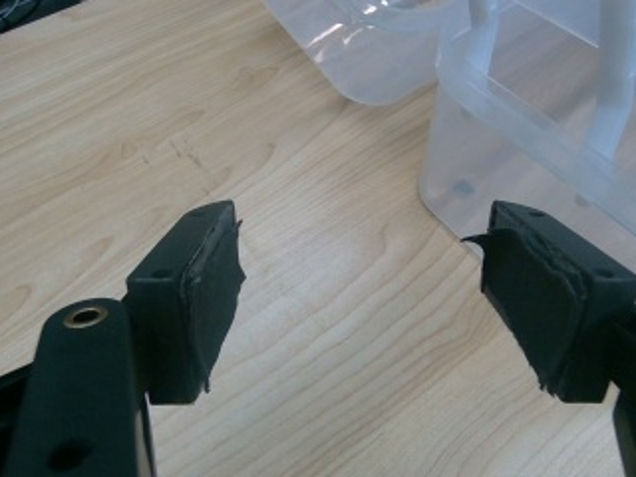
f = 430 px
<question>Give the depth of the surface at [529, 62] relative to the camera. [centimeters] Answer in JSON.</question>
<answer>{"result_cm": 32.0}</answer>
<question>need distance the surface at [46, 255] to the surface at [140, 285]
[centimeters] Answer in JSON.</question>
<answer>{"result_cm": 22.4}</answer>
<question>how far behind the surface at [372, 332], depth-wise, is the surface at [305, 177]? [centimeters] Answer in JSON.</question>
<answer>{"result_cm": 5.3}</answer>
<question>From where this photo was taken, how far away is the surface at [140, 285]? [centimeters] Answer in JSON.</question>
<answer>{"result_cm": 7.4}</answer>
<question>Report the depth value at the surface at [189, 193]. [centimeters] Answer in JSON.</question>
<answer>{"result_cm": 27.4}</answer>
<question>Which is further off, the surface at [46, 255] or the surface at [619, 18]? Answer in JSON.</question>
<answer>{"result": "surface at [46, 255]"}</answer>
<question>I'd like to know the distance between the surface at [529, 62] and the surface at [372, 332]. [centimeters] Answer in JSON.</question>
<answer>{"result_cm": 24.5}</answer>
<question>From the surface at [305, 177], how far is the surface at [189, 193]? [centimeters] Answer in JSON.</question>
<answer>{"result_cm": 7.3}</answer>
